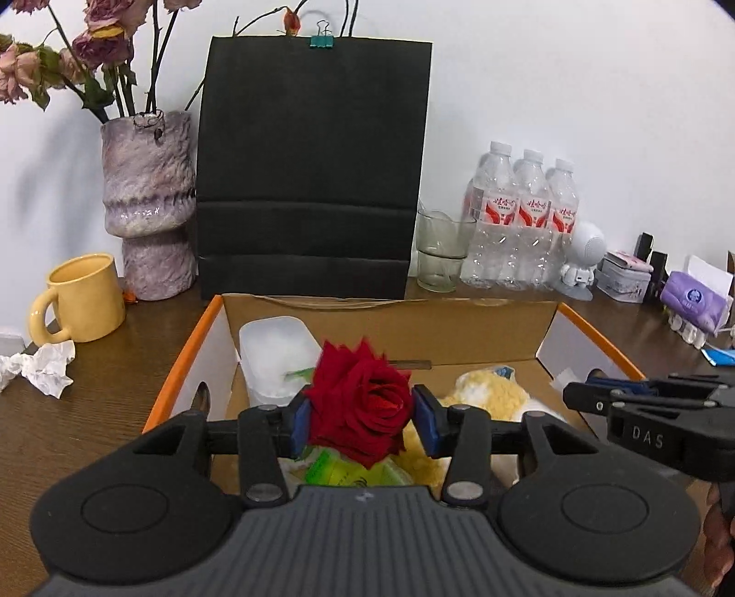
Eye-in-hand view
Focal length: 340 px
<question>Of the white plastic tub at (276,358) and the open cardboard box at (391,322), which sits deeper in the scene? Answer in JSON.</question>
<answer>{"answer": "open cardboard box"}</answer>
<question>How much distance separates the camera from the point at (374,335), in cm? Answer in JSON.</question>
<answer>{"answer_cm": 30.4}</answer>
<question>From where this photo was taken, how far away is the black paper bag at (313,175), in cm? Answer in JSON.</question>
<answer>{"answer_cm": 35.4}</answer>
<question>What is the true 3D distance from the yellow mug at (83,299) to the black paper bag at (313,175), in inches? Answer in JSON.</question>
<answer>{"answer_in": 11.5}</answer>
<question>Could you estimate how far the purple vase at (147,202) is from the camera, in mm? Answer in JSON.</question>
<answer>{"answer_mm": 329}</answer>
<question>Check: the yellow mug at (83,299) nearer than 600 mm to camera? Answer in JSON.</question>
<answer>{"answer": true}</answer>
